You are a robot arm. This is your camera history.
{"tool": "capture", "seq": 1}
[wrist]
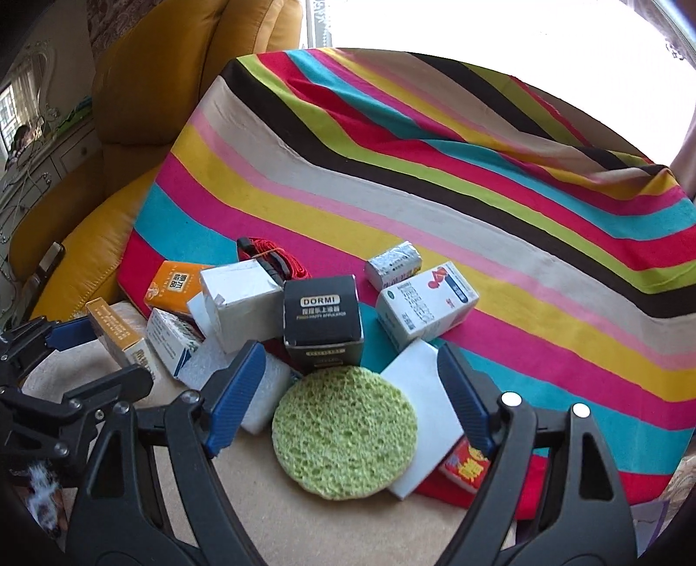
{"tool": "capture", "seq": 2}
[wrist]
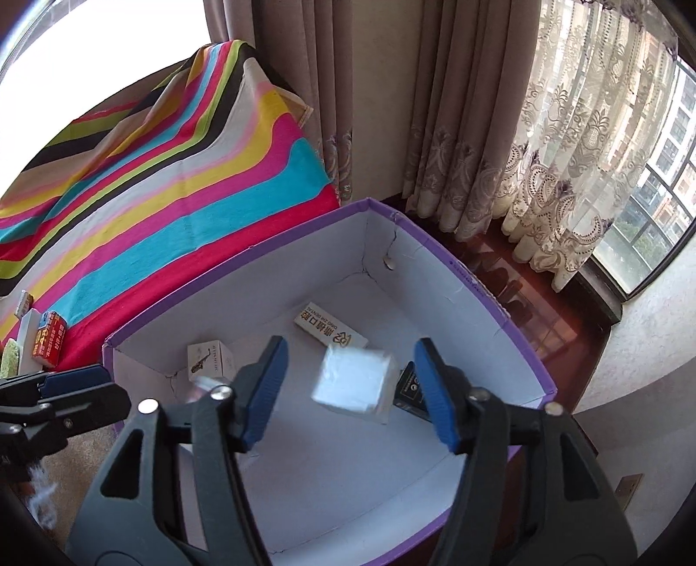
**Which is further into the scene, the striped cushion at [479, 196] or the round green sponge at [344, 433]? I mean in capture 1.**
striped cushion

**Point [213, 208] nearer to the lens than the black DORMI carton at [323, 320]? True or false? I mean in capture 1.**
false

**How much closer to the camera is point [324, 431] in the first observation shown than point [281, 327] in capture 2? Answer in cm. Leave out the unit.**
16.6

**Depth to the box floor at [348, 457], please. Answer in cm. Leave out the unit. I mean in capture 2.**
21.0

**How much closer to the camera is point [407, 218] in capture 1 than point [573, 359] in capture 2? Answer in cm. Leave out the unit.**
38.0

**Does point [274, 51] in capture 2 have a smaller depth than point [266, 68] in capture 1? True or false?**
false

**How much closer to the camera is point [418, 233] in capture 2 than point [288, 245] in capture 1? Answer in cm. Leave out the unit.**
3.8

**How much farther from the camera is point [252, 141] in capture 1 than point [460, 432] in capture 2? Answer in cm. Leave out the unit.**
26.1

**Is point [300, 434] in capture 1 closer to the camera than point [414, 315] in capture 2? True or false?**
true

